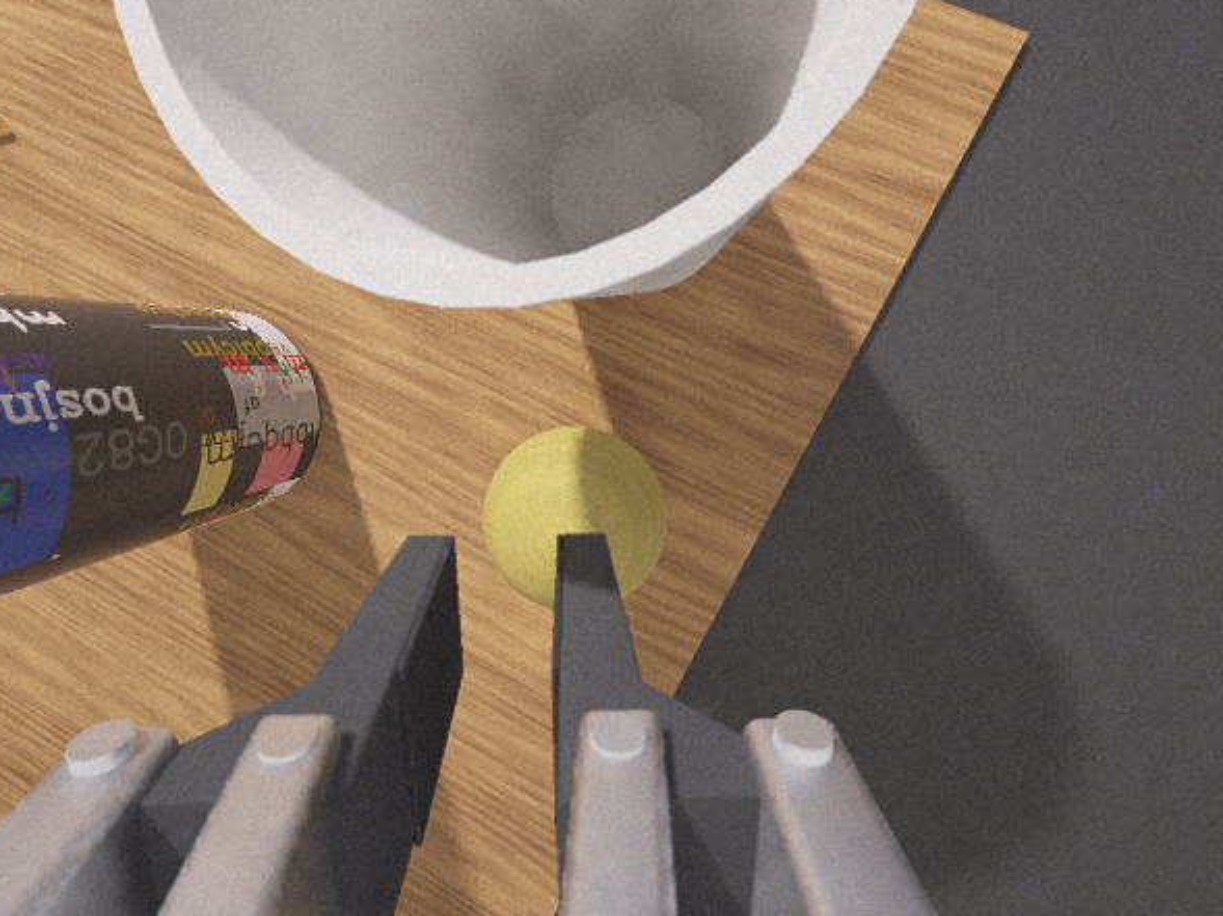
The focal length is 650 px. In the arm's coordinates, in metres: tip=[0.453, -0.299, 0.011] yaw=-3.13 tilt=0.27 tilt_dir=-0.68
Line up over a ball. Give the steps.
Ball: pixel (572, 499)
Spot straight below the gripper: (549, 552)
Gap right in the image ≈ 0.004 m
Gap up in the image ≈ 0.010 m
Image right, in the arm's axes = (cos(yaw), sin(yaw)) = (cos(-3.13), sin(-3.13)) = (-1.000, -0.012)
Image up, in the arm's axes = (-sin(yaw), cos(yaw)) = (0.012, -1.000)
Move = gap right × image right + gap up × image up = 0.004 × (-1.000, -0.012) + 0.010 × (0.012, -1.000) = (-0.004, -0.010) m
Goal = tip + move = (0.453, -0.299) + (-0.004, -0.010) = (0.449, -0.309) m
Length of the move = √((-0.004)² + (-0.010)²) = 0.011 m
Lined up before moving (within 0.02 m)? 0.011 < 0.02, so yes
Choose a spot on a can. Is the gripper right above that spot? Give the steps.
Can: pixel (86, 433)
Spot straight below the gripper: (549, 552)
Gap right in the image ≈ -0.071 m
Gap up in the image ≈ 0.026 m
Image right, in the arm's axes = (cos(yaw), sin(yaw)) = (cos(-3.13), sin(-3.13)) = (-1.000, -0.012)
Image up, in the arm's axes = (-sin(yaw), cos(yaw)) = (0.012, -1.000)
Move = gap right × image right + gap up × image up = -0.071 × (-1.000, -0.012) + 0.026 × (0.012, -1.000) = (0.071, -0.025) m
Goal = tip + move = (0.453, -0.299) + (0.071, -0.025) = (0.524, -0.324) m
Length of the move = √(0.071² + (-0.025)²) = 0.075 m
Lined up (within 0.02 m)? 0.075 ≥ 0.02, so no
